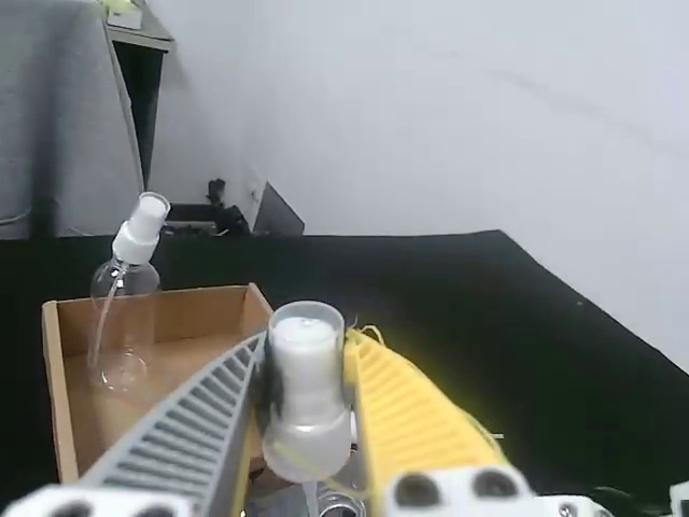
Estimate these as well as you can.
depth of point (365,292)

56.7 cm

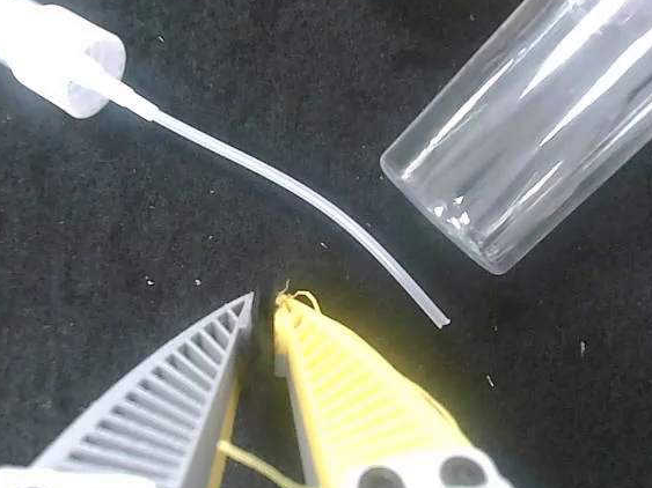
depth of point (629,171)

16.8 cm

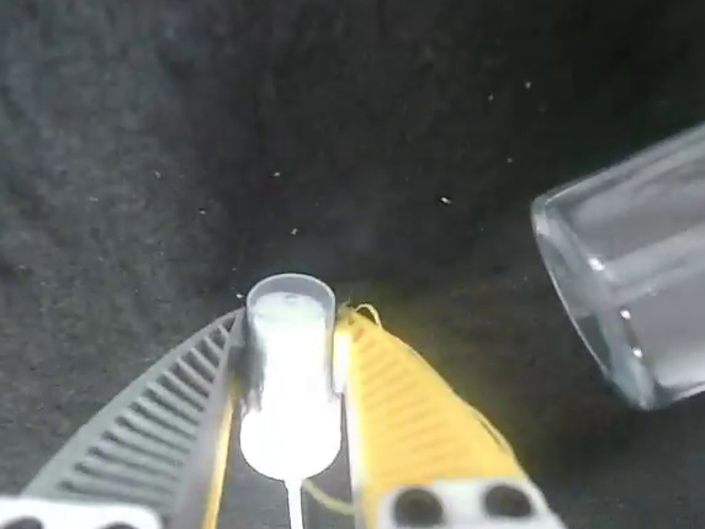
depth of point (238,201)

11.5 cm

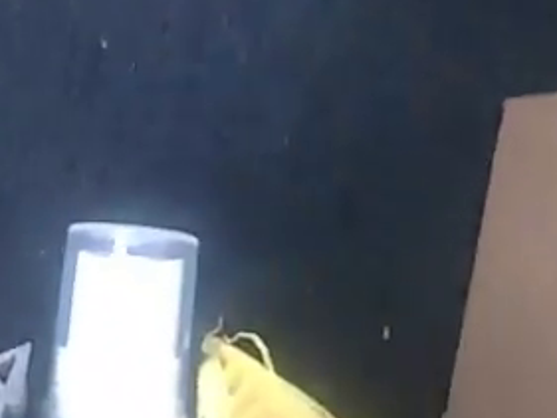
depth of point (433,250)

13.7 cm

